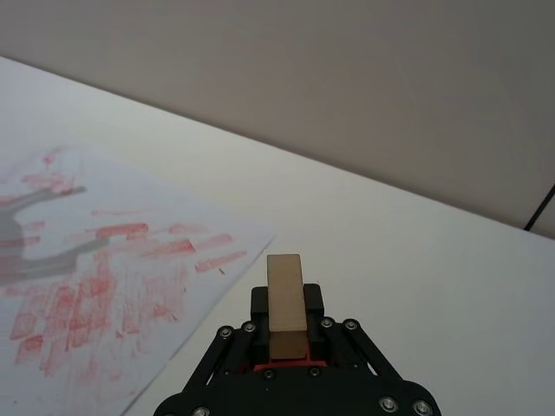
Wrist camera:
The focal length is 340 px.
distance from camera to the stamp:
16 centimeters
